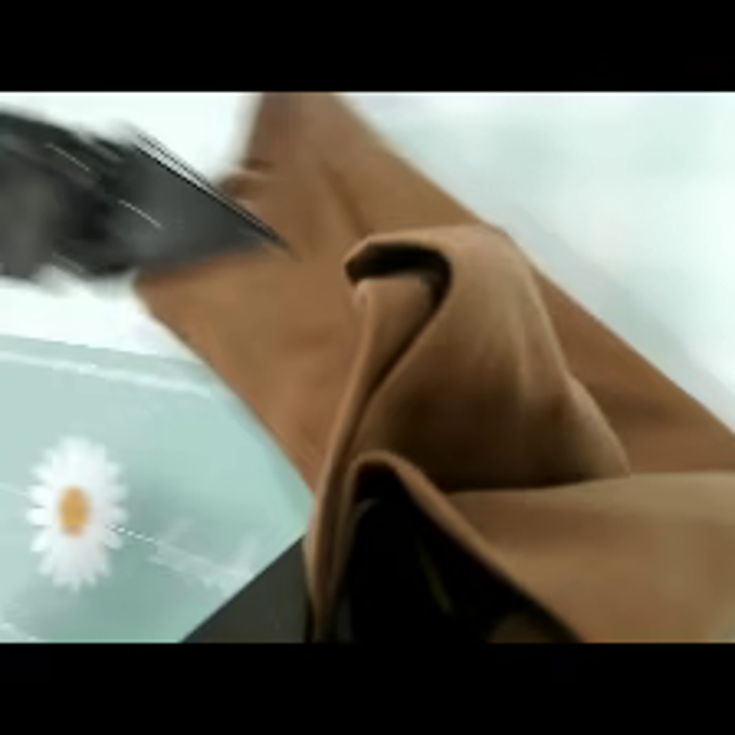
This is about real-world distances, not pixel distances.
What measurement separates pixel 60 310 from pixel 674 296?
471 mm

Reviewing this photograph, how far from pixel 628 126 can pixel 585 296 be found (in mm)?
89

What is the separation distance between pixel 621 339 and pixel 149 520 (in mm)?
344

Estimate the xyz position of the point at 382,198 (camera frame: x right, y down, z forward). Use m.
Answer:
(0.037, -0.124, 0.442)

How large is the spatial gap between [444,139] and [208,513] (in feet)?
0.929

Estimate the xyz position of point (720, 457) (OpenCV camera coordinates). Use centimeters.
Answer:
(18.5, 2.3, 34.7)

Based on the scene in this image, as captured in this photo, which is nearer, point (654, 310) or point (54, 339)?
point (654, 310)

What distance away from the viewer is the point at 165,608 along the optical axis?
530 millimetres

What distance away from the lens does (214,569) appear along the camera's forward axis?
505mm

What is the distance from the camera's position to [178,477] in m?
0.533

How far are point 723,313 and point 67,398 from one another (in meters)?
0.472

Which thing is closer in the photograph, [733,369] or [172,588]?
[733,369]

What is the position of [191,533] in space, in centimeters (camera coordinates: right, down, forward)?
(-8.8, 8.7, 52.1)

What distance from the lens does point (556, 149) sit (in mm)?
405

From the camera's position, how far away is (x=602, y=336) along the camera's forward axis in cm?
37.8

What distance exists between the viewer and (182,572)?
0.524m

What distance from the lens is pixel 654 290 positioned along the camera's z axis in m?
0.370

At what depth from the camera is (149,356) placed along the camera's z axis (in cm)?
56.0

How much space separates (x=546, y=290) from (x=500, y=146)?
0.091 metres

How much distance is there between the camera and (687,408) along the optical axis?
1.167 feet
